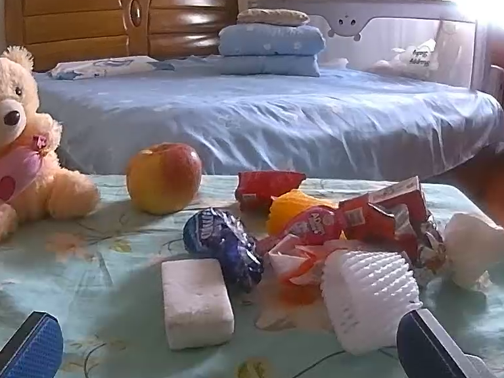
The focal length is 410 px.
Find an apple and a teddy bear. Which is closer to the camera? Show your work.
Apple: at (163, 179), depth ≈ 44.2 cm
Teddy bear: at (5, 142), depth ≈ 36.3 cm
Depths: 36.3 < 44.2
Closer to the camera: teddy bear
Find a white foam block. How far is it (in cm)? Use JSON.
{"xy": [196, 304], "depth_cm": 27.5}
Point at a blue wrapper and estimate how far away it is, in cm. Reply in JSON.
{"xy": [222, 244], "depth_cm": 33.5}
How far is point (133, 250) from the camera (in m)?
0.39
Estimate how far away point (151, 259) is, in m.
0.37
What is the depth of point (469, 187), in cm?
152.3
